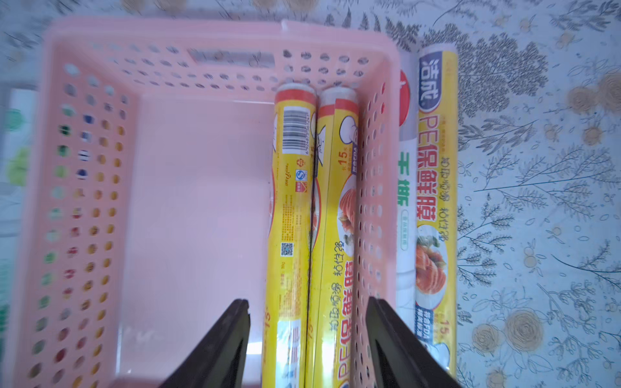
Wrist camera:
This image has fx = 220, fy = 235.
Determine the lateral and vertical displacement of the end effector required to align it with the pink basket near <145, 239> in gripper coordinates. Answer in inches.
6.4 inches to the left; 2.0 inches down

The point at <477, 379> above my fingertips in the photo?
no

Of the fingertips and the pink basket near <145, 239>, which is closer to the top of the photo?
the pink basket near <145, 239>

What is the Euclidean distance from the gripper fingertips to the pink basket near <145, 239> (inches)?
8.0 inches

